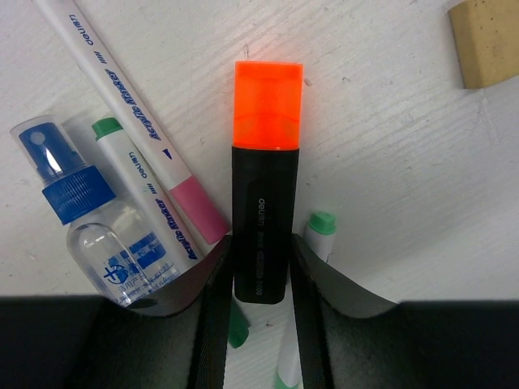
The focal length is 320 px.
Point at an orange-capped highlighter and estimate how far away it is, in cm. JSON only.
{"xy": [268, 87], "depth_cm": 11.3}
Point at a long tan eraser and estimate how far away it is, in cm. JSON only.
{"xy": [485, 24], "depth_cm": 11.4}
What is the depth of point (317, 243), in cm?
14.1
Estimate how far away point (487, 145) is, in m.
0.136
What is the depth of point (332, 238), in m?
0.141
